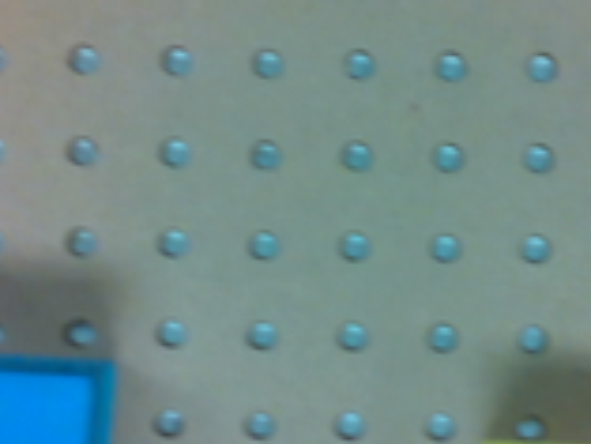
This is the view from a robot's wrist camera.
<question>Tell me how far into the scene point (x=159, y=381) sits, measured from the camera. (Unit: cm) Answer in a sentence.</question>
<answer>The camera sees point (x=159, y=381) at a depth of 31.7 cm.</answer>
<question>the camera and point (x=521, y=144) less than 70 cm apart?</question>
<answer>yes</answer>
<question>Estimate the true distance between point (x=54, y=28) and point (x=540, y=163). (Unit: cm) Answer in a sentence.</question>
<answer>As the crow flies, point (x=54, y=28) to point (x=540, y=163) is 13.6 cm.</answer>
